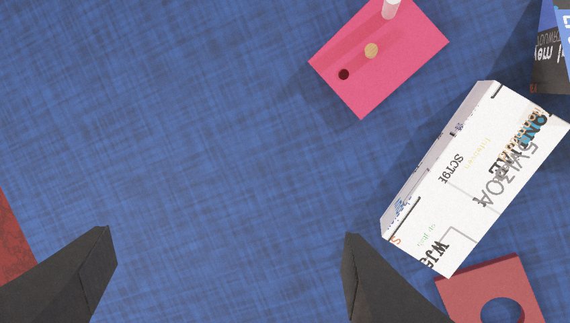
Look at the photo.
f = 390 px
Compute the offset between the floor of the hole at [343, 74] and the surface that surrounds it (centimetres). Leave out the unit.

1.3

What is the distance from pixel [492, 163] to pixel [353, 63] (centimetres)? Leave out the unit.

12.3

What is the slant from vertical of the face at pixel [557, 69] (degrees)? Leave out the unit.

0

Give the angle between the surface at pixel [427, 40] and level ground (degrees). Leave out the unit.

0

